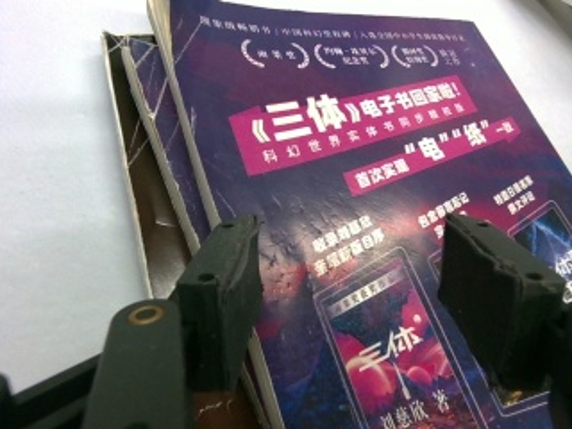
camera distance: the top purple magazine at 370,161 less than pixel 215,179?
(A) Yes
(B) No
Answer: B
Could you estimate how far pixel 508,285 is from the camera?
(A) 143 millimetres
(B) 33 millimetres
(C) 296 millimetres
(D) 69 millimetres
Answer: D
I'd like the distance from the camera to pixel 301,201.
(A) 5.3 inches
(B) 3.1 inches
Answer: A
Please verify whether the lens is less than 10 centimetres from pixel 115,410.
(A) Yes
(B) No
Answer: A
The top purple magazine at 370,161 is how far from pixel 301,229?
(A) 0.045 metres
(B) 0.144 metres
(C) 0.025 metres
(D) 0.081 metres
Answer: A
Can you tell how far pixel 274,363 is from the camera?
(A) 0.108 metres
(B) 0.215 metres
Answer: A
